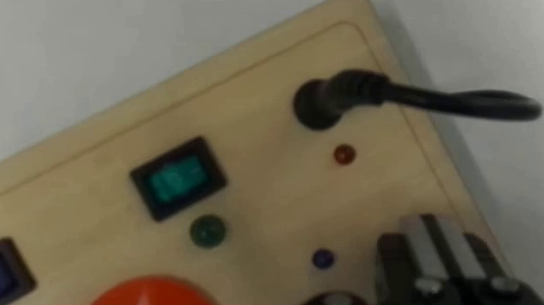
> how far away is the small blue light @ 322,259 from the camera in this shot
approximately 16.4 centimeters
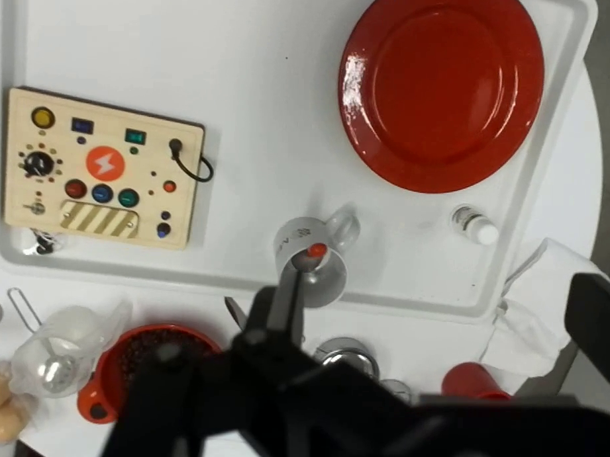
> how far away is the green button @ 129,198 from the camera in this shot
approximately 55.9 centimeters
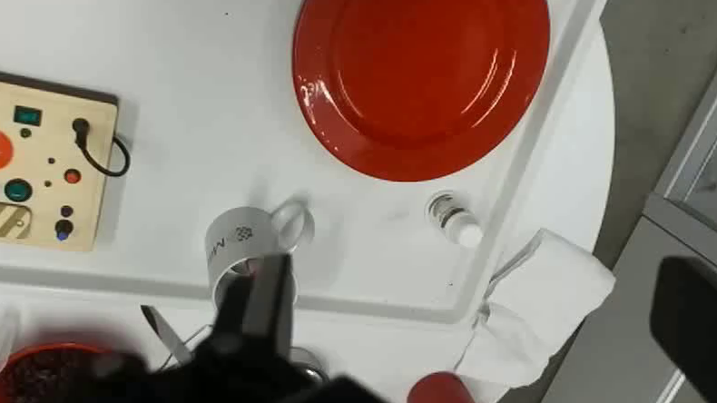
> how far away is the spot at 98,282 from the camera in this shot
approximately 65.5 centimeters
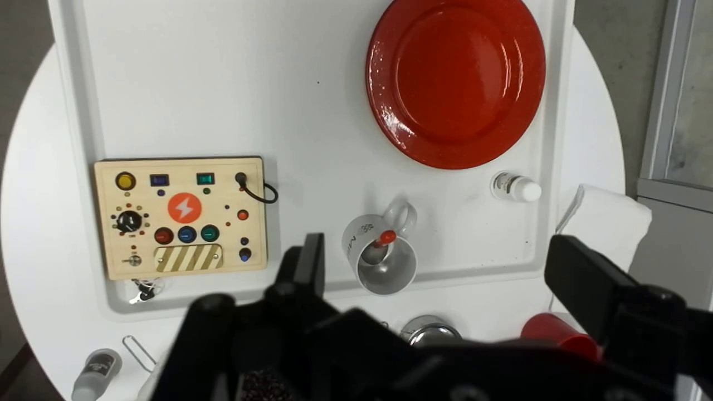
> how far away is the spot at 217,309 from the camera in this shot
approximately 10.1 centimeters
